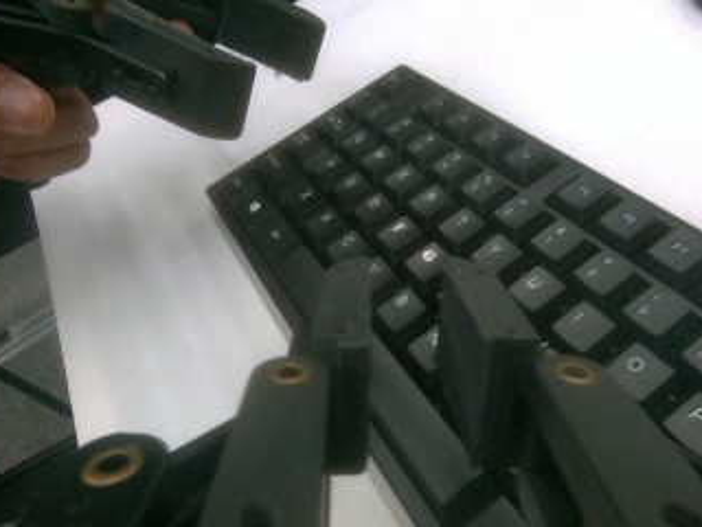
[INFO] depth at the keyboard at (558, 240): 16 centimeters.
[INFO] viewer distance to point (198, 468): 6 centimeters.
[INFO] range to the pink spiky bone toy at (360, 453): Not found.
